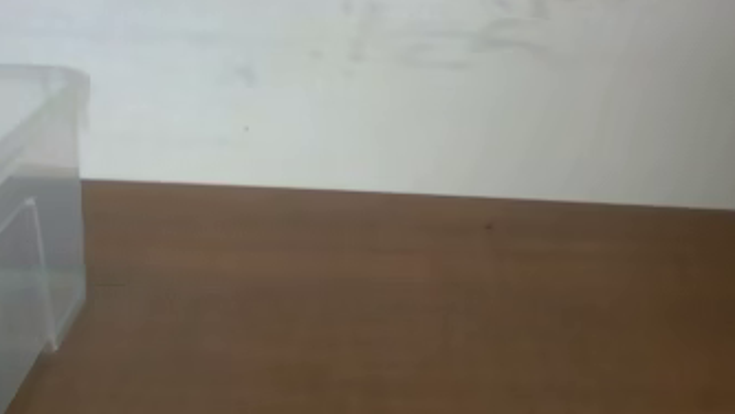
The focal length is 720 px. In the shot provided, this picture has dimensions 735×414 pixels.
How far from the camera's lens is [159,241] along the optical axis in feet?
1.72

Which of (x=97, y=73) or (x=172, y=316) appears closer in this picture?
(x=172, y=316)

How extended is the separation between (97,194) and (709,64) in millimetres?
504

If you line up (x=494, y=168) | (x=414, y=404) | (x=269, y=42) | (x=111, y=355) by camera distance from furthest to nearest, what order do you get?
1. (x=494, y=168)
2. (x=269, y=42)
3. (x=111, y=355)
4. (x=414, y=404)

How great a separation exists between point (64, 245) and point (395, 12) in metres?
0.30

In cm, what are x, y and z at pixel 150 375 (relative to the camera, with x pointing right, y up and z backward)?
(-11.9, -9.2, -38.4)

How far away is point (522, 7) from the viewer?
55.8 centimetres

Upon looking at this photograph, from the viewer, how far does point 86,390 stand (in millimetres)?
369

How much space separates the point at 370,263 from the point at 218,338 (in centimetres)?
13.4

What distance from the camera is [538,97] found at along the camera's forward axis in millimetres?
589

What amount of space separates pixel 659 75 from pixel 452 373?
32.5 cm

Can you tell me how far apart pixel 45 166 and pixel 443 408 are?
9.29 inches

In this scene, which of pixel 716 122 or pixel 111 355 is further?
pixel 716 122

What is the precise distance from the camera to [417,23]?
1.856 ft

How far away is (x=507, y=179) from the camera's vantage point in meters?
0.62

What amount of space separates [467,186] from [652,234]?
15.6 centimetres

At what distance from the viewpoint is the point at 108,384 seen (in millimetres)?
375

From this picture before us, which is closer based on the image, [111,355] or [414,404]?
[414,404]

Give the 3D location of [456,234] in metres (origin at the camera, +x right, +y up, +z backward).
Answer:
(0.070, -0.022, -0.562)

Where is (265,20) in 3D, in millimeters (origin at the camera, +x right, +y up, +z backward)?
(-80, 143, -569)

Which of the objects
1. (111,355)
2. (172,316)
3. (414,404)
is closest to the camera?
(414,404)

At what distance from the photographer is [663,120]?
23.39 inches

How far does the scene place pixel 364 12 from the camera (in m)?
0.56
